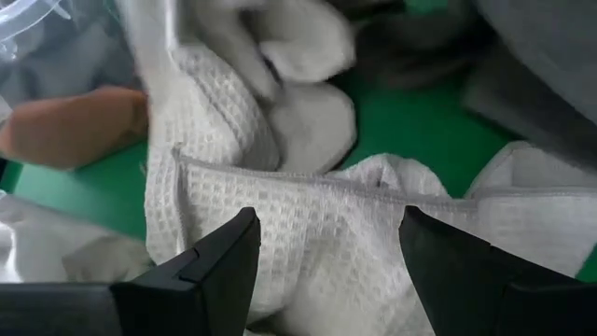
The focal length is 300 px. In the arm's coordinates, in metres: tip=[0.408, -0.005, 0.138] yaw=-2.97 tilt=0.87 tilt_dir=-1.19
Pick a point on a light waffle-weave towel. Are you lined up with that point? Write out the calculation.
Light waffle-weave towel: at (308, 224)
Spot straight below the gripper: (345, 252)
Gap right in the image ≈ -0.016 m
Gap up in the image ≈ 0.013 m
Image right, in the arm's axes = (cos(yaw), sin(yaw)) = (cos(-2.97), sin(-2.97)) = (-0.985, -0.171)
Image up, in the arm's axes = (-sin(yaw), cos(yaw)) = (0.171, -0.985)
Move = gap right × image right + gap up × image up = -0.016 × (-0.985, -0.171) + 0.013 × (0.171, -0.985) = (0.018, -0.010) m
Goal = tip + move = (0.408, -0.005) + (0.018, -0.010) = (0.426, -0.015) m
Length of the move = √(0.018² + (-0.010)²) = 0.021 m
Lined up (within 0.02 m)? 0.021 ≥ 0.02, so no
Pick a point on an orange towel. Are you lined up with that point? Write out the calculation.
Orange towel: at (76, 126)
Spot straight below the gripper: (345, 252)
Gap right in the image ≈ -0.210 m
Gap up in the image ≈ 0.113 m
Image right, in the arm's axes = (cos(yaw), sin(yaw)) = (cos(-2.97), sin(-2.97)) = (-0.985, -0.171)
Image up, in the arm's axes = (-sin(yaw), cos(yaw)) = (0.171, -0.985)
Move = gap right × image right + gap up × image up = -0.210 × (-0.985, -0.171) + 0.113 × (0.171, -0.985) = (0.226, -0.075) m
Goal = tip + move = (0.408, -0.005) + (0.226, -0.075) = (0.634, -0.080) m
Length of the move = √(0.226² + (-0.075)²) = 0.238 m
Lined up (within 0.02 m)? 0.238 ≥ 0.02, so no
